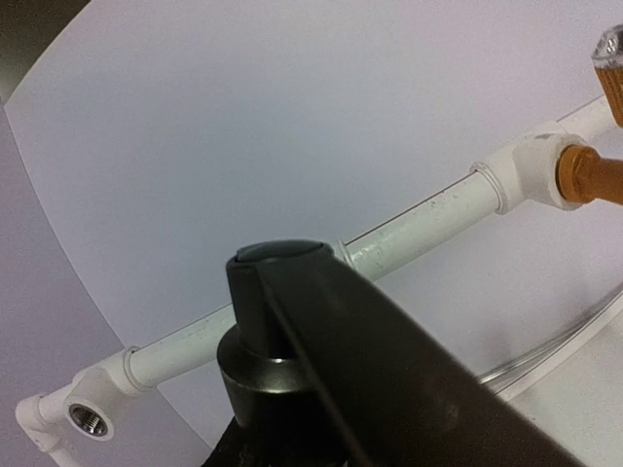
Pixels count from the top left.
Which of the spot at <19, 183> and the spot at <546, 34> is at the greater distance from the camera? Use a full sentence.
Depth comparison of the spot at <19, 183> and the spot at <546, 34>: the farther is the spot at <19, 183>.
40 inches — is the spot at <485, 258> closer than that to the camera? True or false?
True
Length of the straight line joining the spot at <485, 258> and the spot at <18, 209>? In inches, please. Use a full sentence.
From the spot at <485, 258> to the spot at <18, 209> it is 32.8 inches.
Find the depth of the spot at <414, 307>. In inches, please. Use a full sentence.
The distance from the camera to the spot at <414, 307> is 19.6 inches.
